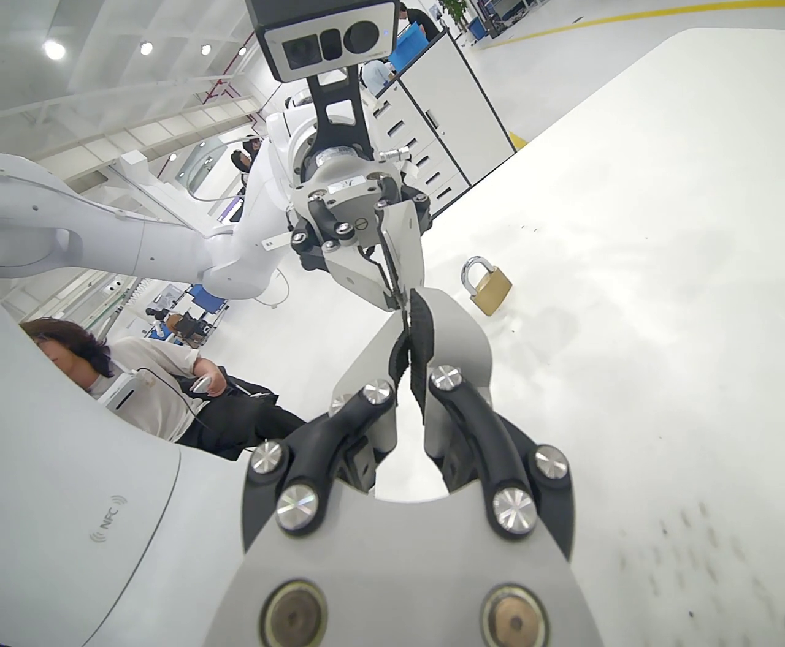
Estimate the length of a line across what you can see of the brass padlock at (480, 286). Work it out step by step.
Actual size ≈ 4.2 cm
Edge pixels: (470, 297), (499, 268)
Size in the image = √((499 − 470)² + (297 − 268)²) = 41 px
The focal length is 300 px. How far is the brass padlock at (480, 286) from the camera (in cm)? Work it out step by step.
Distance from the camera = focal length × actual size ÷ size in the image = 300 × 4.2 ÷ 41 = 30.7 cm
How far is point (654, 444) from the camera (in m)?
0.159
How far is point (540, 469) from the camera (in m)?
0.067
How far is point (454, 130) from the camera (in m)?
2.067
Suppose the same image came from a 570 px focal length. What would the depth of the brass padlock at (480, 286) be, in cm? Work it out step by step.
Distance from the camera = focal length × actual size ÷ size in the image = 570 × 4.2 ÷ 41 = 58.4 cm
